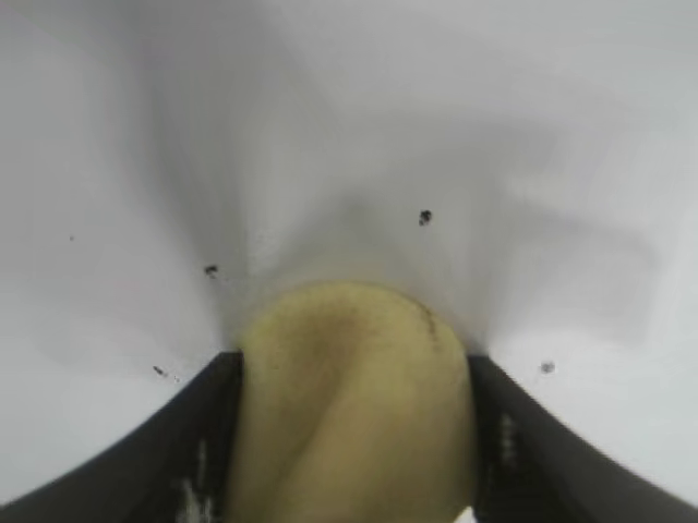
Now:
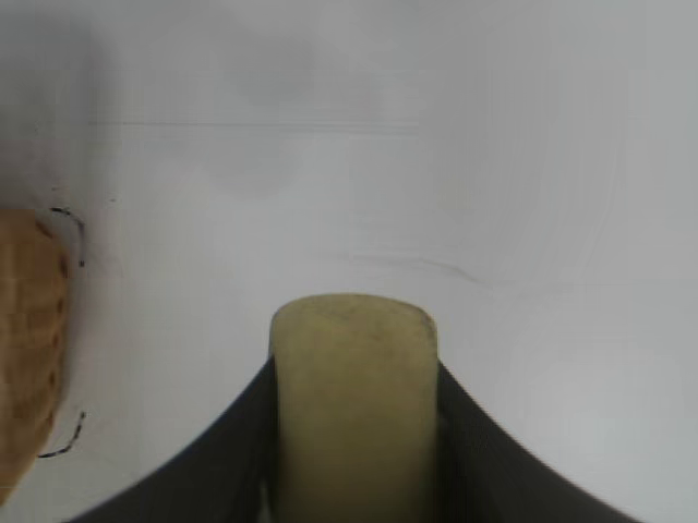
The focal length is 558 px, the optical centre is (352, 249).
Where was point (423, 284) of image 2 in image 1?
out of view
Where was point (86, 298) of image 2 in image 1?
out of view
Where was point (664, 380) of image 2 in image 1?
out of view
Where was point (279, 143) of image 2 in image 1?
out of view
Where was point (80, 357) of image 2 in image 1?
out of view
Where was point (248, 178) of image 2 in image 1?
out of view
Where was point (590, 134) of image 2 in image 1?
out of view
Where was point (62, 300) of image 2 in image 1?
out of view
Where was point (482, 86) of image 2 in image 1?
out of view
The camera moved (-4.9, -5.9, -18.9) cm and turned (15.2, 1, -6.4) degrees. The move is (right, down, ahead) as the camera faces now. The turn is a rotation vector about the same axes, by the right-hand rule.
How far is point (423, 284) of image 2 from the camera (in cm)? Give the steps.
Match in image 1: out of view, so can't triangulate
Estimated depth ~ 29.5 cm
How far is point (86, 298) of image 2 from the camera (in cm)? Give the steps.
Match in image 1: out of view, so can't triangulate
Estimated depth ~ 30.8 cm
